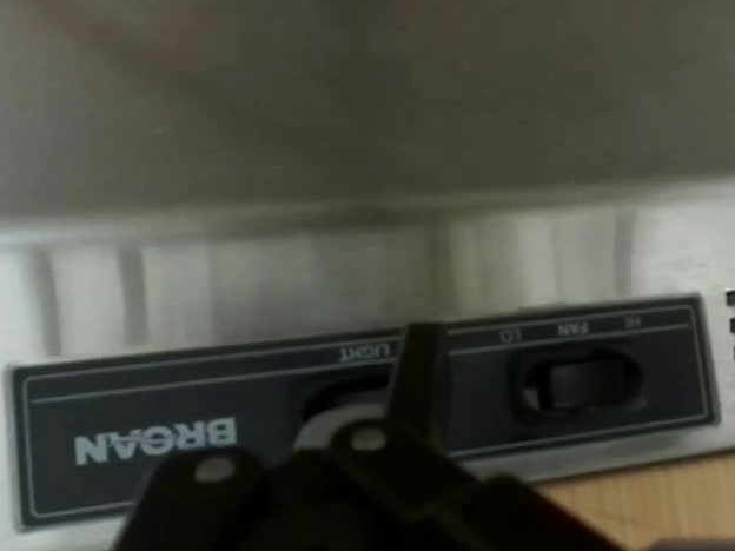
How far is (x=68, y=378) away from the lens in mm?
179

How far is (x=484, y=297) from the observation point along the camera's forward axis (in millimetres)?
187

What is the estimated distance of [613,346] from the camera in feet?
0.620

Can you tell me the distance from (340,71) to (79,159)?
50 mm

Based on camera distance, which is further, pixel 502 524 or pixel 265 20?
pixel 265 20

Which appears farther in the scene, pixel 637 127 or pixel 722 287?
pixel 722 287

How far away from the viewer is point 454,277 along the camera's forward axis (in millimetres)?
187

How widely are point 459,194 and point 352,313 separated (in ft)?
0.112

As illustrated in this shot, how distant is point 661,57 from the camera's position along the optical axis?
0.483 ft

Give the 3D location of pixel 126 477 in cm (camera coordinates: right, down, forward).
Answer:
(-4.5, 3.9, 17.8)

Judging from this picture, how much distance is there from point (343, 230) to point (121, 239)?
0.141ft

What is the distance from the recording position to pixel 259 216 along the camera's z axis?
184mm

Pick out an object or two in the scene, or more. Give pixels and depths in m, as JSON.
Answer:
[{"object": "fan switch", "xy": [581, 384], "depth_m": 0.183}, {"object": "black control panel", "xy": [489, 422], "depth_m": 0.185}]

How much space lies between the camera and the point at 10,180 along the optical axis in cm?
16.6

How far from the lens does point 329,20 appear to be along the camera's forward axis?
133 millimetres

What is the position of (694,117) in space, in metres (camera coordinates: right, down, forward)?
(0.066, -0.032, 0.167)

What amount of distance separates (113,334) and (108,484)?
29 millimetres

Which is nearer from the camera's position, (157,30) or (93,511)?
(157,30)
